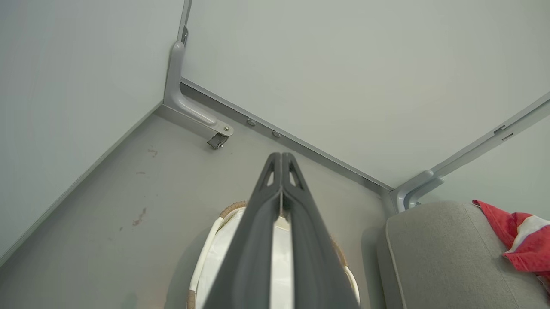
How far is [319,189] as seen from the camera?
2.495 feet

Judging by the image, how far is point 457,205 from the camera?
516mm

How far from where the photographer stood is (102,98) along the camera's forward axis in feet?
1.057

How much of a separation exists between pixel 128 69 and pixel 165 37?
11.4 centimetres

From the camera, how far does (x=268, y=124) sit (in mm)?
739

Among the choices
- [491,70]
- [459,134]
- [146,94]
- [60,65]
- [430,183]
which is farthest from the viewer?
[430,183]

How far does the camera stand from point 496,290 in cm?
36.7

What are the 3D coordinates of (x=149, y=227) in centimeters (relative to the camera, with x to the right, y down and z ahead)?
(-27.1, 17.3, 44.1)

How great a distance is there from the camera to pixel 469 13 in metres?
0.444

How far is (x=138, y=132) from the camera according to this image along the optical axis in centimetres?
56.3

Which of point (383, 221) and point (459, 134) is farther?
point (383, 221)

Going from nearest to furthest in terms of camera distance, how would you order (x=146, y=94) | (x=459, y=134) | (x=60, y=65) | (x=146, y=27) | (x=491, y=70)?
1. (x=60, y=65)
2. (x=146, y=27)
3. (x=146, y=94)
4. (x=491, y=70)
5. (x=459, y=134)

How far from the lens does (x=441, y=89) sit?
57.2 cm

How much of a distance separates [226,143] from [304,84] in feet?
1.017

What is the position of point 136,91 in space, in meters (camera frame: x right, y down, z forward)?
(-0.277, -0.112, 0.408)

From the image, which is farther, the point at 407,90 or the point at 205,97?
the point at 205,97

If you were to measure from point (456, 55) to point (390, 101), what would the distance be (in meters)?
0.185

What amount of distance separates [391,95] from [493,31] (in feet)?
0.852

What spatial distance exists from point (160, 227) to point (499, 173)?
112.9cm

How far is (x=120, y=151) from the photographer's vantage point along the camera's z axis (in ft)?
1.668

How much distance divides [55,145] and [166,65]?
0.923ft

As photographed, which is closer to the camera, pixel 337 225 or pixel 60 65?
pixel 60 65

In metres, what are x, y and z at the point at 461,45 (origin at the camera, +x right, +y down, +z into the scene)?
(0.459, -0.251, 0.492)
